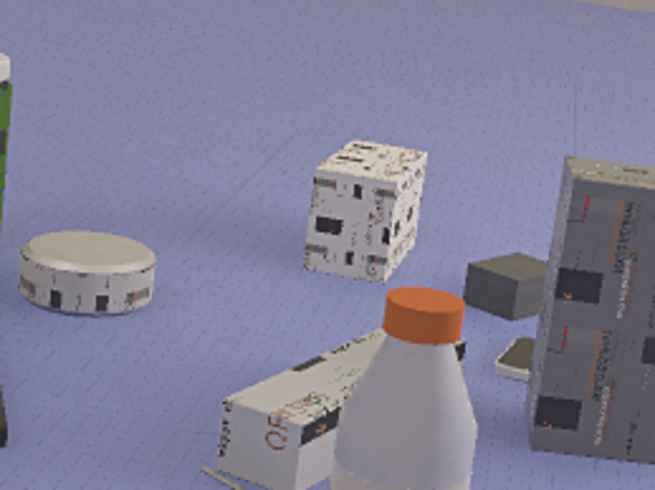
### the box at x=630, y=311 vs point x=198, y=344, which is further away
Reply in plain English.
It would be point x=198, y=344.

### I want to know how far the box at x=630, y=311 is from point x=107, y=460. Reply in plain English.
29.2 cm

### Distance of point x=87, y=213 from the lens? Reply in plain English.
Its depth is about 124.6 cm.

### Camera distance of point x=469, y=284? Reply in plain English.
About 112.1 cm from the camera.

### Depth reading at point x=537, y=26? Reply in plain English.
That's 288.0 cm.

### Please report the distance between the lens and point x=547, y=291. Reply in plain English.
It's about 88.7 cm away.

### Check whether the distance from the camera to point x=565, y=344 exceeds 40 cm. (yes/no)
Yes.

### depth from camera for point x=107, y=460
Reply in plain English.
About 80.3 cm.

